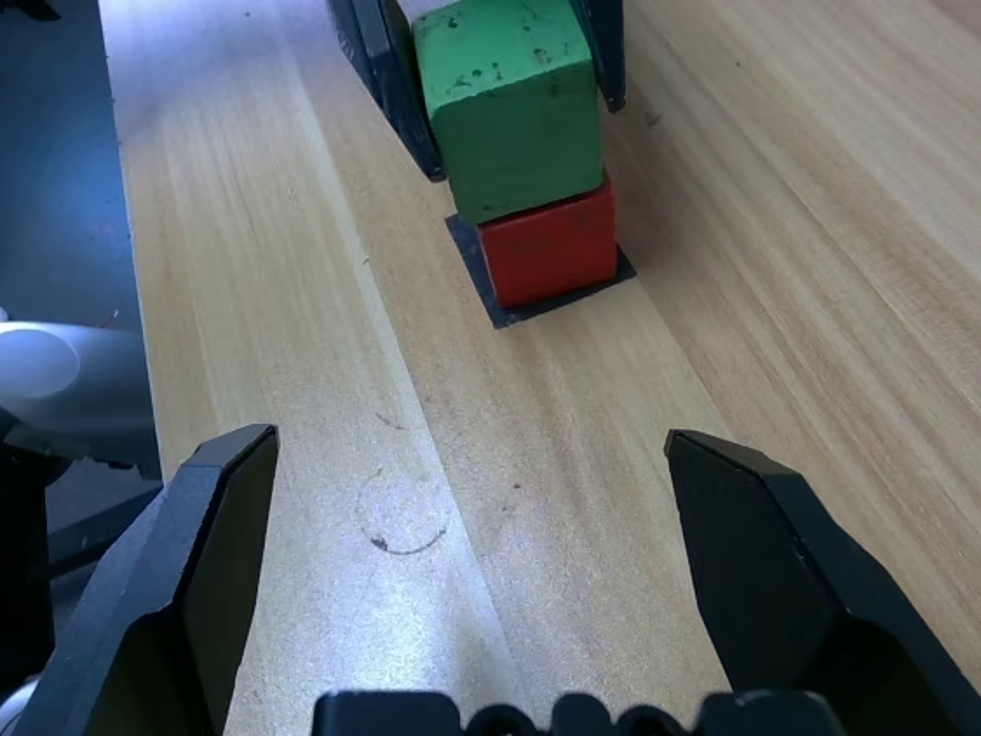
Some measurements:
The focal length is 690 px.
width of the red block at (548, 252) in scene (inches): 1.5
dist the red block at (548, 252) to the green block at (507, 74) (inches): 2.2
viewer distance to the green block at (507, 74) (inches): 6.2
